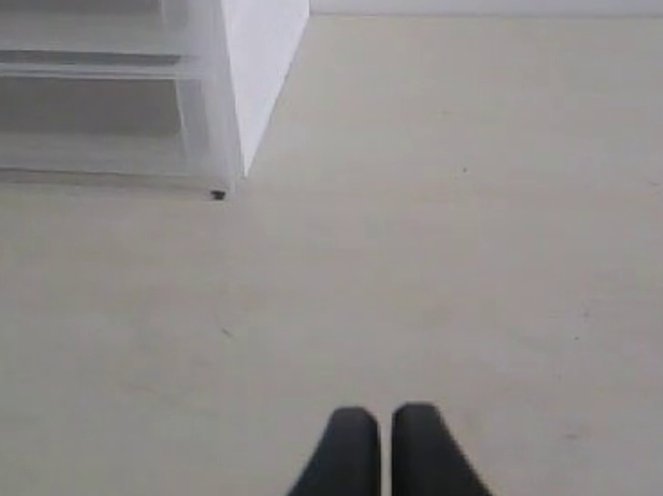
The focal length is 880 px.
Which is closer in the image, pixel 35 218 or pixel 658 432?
pixel 658 432

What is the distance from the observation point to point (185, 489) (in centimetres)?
32.7

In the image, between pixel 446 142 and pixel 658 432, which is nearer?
pixel 658 432

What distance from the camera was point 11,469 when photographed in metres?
0.340

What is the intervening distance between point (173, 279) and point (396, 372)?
4.80 inches

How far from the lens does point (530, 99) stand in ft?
1.800

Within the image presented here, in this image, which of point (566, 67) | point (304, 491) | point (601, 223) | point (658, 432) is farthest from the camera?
point (566, 67)

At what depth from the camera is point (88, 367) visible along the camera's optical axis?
0.381m

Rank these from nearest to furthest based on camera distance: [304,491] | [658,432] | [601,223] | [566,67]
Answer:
1. [304,491]
2. [658,432]
3. [601,223]
4. [566,67]

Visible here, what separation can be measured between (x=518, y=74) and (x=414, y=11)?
120 millimetres

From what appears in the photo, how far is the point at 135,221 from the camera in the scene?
463mm

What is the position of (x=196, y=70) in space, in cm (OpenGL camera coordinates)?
(-6.6, 8.7, -44.1)

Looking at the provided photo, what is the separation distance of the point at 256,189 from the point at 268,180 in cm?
1.0

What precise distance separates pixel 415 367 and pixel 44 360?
0.514 ft

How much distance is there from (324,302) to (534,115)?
209mm

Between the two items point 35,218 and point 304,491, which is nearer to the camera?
point 304,491

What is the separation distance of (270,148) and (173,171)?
0.063m

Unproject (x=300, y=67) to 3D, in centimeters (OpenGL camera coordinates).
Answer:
(-2.1, 12.2, -60.0)

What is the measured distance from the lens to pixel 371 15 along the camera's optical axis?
2.181 feet

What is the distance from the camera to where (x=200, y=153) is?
1.542ft

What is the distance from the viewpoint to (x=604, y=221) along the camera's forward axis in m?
0.443

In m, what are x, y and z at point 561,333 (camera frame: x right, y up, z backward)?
(0.100, -0.037, -0.380)

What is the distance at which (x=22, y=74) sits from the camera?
45.4cm
